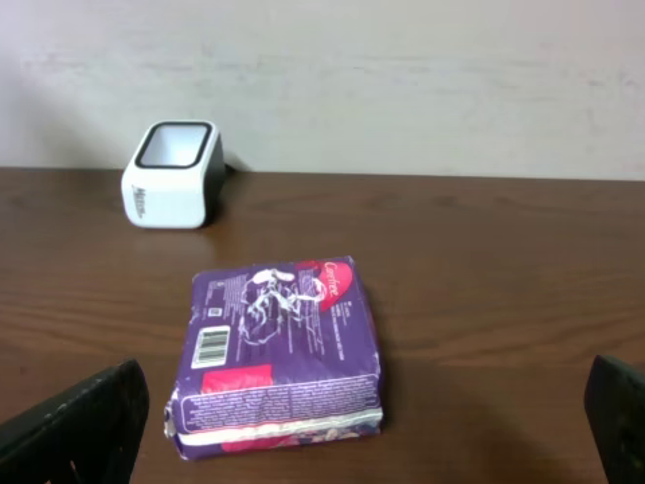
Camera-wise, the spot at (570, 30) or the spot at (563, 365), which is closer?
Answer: The spot at (563, 365).
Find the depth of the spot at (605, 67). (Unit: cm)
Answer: Around 48.9 centimeters.
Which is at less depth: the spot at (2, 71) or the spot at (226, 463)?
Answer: The spot at (226, 463).
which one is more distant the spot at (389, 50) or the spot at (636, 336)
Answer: The spot at (389, 50).
